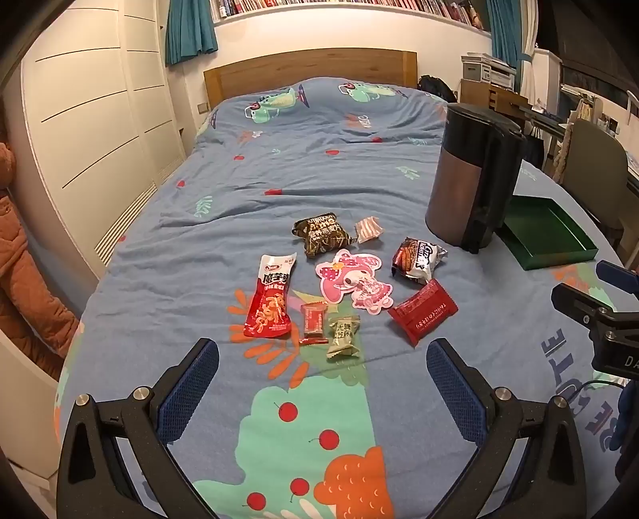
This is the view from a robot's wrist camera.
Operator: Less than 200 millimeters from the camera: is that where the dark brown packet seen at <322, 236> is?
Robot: No
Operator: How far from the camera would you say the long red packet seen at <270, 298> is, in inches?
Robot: 13.1 inches
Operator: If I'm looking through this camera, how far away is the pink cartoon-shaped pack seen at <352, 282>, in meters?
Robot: 0.335 meters
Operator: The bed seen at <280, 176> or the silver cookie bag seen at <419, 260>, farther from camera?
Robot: The bed
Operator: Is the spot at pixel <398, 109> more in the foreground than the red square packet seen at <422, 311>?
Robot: No
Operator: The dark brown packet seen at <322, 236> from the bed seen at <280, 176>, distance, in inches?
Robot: 12.9 inches
